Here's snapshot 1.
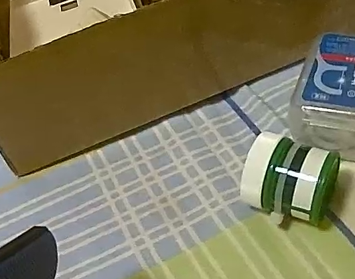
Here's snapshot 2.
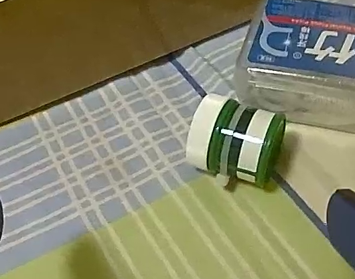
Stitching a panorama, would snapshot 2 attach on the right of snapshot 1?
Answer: yes
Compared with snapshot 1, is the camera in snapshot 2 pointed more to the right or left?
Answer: right
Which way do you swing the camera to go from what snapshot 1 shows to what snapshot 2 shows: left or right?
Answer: right
